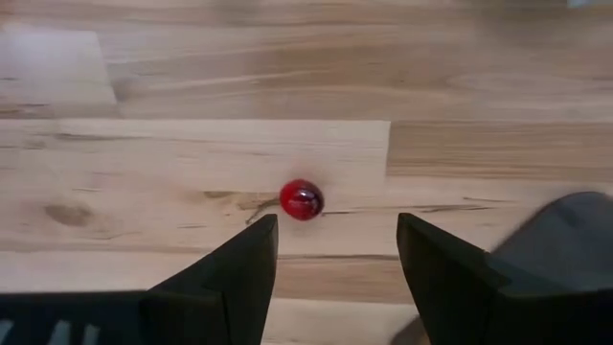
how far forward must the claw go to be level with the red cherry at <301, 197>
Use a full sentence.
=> Looking down the gripper's axis, the fingertips are behind the red cherry at <301, 197> by 5.3 centimetres.
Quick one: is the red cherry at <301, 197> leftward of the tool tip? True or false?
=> true
